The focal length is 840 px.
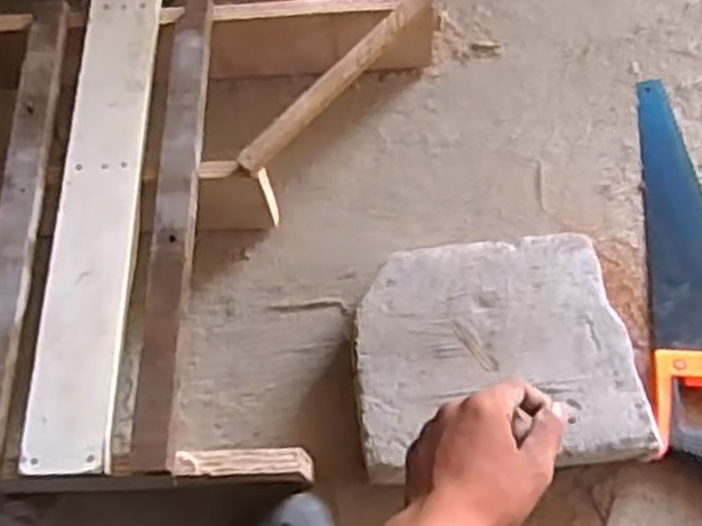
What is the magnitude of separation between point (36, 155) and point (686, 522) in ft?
2.198

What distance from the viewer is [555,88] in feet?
2.976

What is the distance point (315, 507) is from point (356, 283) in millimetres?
226

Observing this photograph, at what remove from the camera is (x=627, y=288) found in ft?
2.726

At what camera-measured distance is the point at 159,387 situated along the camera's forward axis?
0.690 meters

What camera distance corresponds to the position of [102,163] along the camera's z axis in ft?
2.508

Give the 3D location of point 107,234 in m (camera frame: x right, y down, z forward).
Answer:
(-0.213, -0.026, 0.743)

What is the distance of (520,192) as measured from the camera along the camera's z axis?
870mm

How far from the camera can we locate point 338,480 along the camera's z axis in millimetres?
778

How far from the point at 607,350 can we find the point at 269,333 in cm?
32.0

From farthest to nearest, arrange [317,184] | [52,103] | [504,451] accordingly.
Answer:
[317,184] > [52,103] > [504,451]

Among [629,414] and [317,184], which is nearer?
[629,414]

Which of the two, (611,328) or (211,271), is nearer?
(611,328)

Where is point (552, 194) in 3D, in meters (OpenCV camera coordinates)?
(0.210, -0.072, 0.864)

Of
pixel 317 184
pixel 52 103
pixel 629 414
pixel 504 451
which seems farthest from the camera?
pixel 317 184

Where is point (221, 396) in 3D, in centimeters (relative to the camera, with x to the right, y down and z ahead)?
(-12.3, 12.6, 81.6)

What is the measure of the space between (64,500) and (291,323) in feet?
0.874

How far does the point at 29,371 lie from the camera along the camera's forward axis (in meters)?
0.706

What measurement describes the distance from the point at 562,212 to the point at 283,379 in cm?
32.9

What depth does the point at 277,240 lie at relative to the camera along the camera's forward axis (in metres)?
0.875

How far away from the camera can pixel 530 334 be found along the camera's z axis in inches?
29.32

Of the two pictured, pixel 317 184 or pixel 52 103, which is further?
pixel 317 184

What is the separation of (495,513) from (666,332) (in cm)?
39.1
